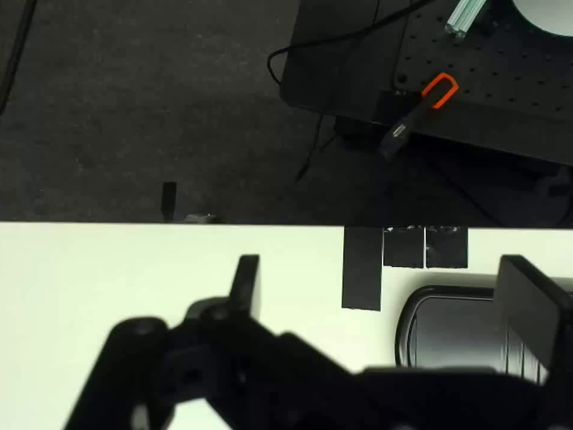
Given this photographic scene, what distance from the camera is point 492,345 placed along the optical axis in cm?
52.6

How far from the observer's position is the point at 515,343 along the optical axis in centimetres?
52.0

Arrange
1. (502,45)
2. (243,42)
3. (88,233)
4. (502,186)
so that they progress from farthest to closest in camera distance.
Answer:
(243,42) → (502,186) → (88,233) → (502,45)

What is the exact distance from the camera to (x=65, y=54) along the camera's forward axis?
5.037 ft

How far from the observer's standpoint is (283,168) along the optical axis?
4.617ft

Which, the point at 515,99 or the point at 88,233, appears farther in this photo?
the point at 88,233

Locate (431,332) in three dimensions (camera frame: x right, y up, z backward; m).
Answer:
(0.180, -0.146, -0.540)

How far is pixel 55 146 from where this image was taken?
61.14 inches

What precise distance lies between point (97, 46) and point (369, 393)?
1.70 m

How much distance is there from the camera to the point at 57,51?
5.057 feet

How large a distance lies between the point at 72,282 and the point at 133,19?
1.13 meters

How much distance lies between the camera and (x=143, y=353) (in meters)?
0.10

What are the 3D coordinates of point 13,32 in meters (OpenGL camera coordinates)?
(-0.972, 0.650, -1.570)

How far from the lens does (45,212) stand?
5.139ft

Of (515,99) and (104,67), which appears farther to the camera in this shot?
(104,67)

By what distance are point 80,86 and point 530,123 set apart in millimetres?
1466

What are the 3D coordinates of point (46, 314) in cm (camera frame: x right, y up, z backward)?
(-37.1, -15.4, -68.1)

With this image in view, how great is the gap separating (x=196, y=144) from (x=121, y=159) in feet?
0.91

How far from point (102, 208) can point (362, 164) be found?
2.960ft

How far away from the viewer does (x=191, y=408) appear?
24.95 inches

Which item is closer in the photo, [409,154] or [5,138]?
[409,154]

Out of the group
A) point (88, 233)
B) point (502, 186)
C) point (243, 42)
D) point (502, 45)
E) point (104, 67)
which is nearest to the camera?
point (502, 45)

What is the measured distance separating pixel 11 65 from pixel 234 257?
1.36m
